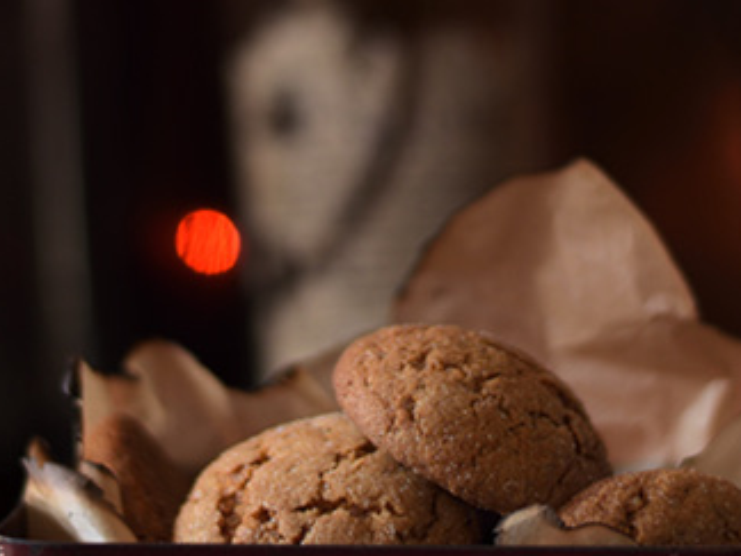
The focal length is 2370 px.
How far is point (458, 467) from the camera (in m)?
0.479
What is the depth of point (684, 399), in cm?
55.4
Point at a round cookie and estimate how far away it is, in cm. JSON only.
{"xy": [319, 493], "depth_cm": 48.8}
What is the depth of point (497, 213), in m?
0.575
